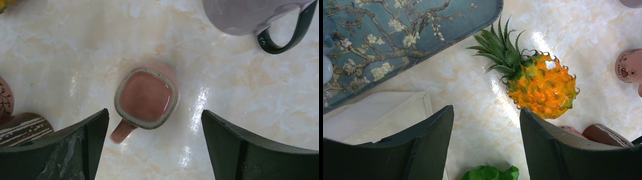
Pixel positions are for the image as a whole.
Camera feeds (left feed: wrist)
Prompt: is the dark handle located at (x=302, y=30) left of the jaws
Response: No.

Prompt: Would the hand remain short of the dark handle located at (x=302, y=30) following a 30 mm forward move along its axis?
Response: Yes.

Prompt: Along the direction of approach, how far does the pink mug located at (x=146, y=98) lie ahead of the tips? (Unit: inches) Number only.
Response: 0.5

